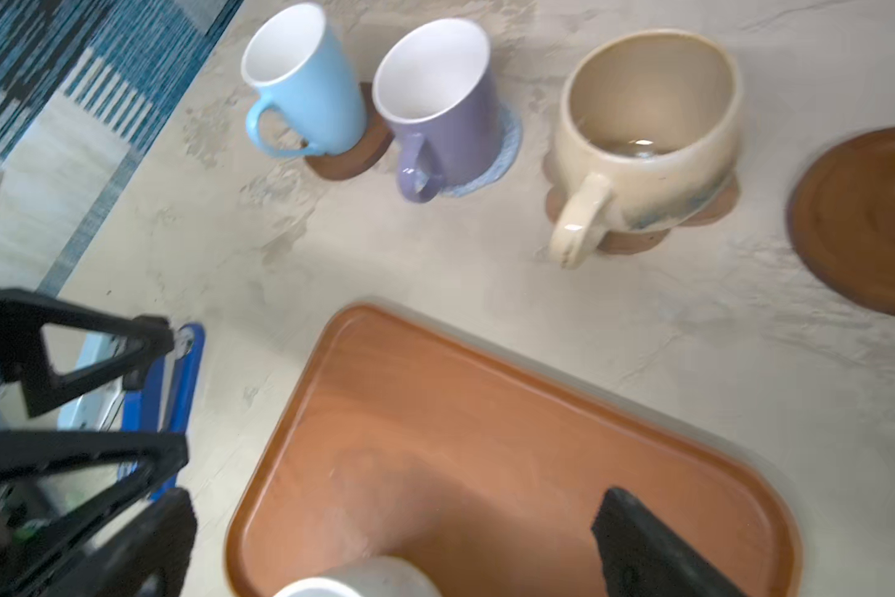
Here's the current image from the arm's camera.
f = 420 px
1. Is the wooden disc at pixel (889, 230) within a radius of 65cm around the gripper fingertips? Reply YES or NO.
YES
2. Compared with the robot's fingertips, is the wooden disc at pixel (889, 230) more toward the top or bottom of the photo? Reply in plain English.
The wooden disc at pixel (889, 230) is nearer the top of the photo than the robot's fingertips.
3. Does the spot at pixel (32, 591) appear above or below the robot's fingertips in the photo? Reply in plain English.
In the photo, the spot at pixel (32, 591) is below the robot's fingertips.
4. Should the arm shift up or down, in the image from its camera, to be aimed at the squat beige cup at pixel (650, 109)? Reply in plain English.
In the gripper's camera frame, the direction toward the squat beige cup at pixel (650, 109) is up.
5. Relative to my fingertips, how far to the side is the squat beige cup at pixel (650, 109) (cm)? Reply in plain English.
The horizontal offset in the image from the tool tip to the squat beige cup at pixel (650, 109) is 17.2cm right.
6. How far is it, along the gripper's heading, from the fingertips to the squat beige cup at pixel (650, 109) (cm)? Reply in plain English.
The axial distance from the jaws to the squat beige cup at pixel (650, 109) is 23.0cm.
